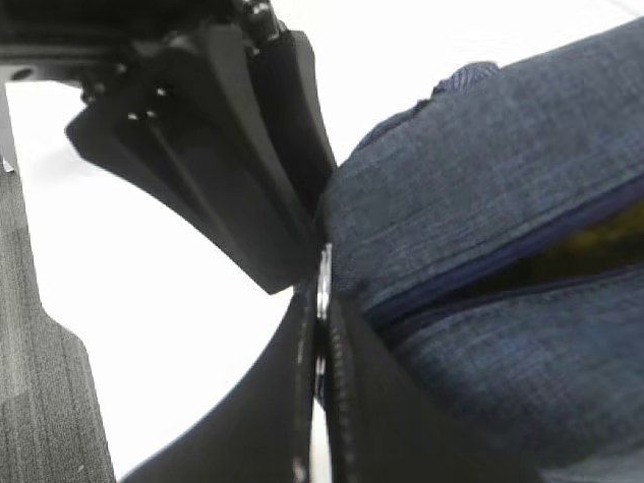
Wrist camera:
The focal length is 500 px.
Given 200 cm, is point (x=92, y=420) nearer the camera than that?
yes

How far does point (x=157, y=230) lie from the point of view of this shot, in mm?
The camera is 418 mm from point (x=157, y=230).

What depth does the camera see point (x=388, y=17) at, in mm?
It's 565 mm away.

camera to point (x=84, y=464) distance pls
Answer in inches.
Its depth is about 41.8 in.

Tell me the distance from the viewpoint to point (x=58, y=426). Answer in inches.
I'd estimate 43.9 in.

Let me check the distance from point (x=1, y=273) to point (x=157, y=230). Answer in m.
Just about 1.227 m.

